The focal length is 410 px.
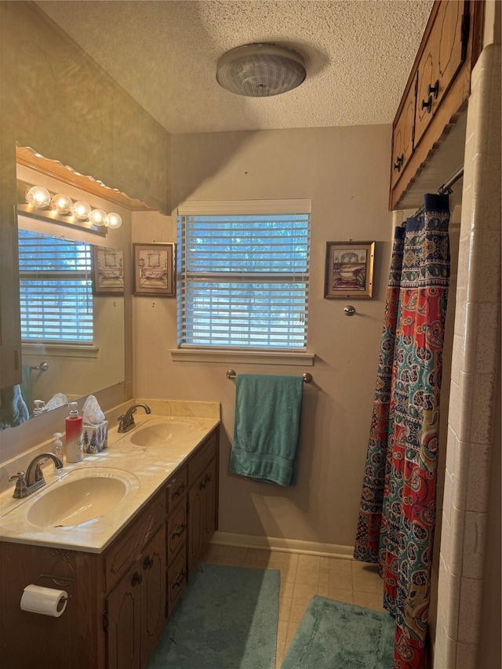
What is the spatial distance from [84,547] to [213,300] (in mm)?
1603

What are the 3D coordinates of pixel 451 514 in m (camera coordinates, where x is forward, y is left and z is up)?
(1.10, -0.54, -0.48)

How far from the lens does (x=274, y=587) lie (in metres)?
2.24

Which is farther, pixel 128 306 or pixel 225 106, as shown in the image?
pixel 128 306

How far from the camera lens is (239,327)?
2559 millimetres

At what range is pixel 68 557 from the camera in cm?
128

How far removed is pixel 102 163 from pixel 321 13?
1.02 metres

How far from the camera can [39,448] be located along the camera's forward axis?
176 cm

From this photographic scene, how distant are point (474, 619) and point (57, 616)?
1.20 meters

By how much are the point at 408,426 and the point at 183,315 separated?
1.51 meters

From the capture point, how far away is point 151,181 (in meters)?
2.28

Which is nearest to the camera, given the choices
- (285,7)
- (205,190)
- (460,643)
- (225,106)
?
(460,643)

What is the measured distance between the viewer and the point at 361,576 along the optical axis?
7.78ft

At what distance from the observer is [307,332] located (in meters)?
2.45

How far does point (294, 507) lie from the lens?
254 cm

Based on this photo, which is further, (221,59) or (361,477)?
(361,477)

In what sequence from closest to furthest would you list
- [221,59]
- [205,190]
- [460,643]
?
1. [460,643]
2. [221,59]
3. [205,190]

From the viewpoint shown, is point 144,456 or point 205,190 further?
point 205,190

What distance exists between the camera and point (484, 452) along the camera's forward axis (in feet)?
3.39

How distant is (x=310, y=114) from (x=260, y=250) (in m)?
0.77

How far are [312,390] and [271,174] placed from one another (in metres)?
1.30

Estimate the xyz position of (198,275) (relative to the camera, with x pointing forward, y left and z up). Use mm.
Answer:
(2574, 331, 368)

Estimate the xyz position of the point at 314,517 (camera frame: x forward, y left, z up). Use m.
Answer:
(2.53, -0.39, -1.13)
